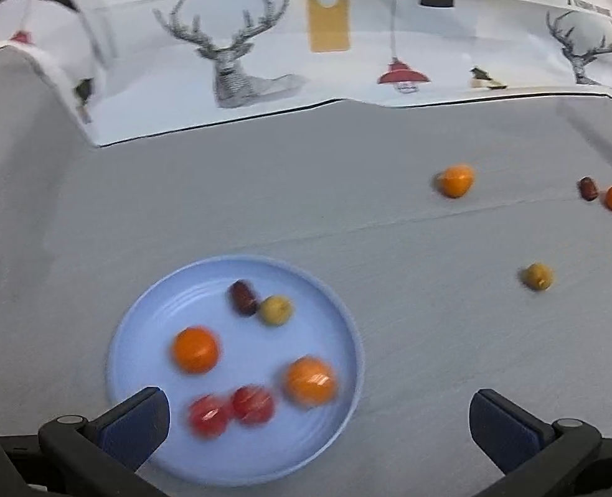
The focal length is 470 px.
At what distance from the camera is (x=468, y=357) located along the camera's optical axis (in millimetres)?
379

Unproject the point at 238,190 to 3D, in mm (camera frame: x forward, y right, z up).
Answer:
(497, -74, 64)

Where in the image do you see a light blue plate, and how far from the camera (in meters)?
[137,319], 0.366 meters

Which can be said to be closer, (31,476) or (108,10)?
(31,476)

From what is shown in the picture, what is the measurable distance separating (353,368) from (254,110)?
377 millimetres

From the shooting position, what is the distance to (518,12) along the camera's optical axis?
627 mm

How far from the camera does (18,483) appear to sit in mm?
61

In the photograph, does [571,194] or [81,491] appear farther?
[571,194]

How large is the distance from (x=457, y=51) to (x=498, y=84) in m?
0.08

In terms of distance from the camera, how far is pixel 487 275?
17.21 inches

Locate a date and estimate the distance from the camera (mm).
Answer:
[589,188], 516 mm

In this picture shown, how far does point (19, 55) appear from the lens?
408mm

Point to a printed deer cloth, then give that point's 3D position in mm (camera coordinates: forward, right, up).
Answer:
(336, 46), at (647, 43, 303)

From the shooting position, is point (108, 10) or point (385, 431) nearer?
point (385, 431)

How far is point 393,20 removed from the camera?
633mm

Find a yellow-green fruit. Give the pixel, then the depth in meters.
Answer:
(536, 277), 0.420 meters

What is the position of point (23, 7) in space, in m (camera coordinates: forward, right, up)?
(0.475, -0.380, 0.331)

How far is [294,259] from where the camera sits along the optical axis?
0.44 meters

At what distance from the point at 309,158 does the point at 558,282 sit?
310 millimetres

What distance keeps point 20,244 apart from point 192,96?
13.05 inches

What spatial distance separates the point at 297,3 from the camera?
60.8 centimetres
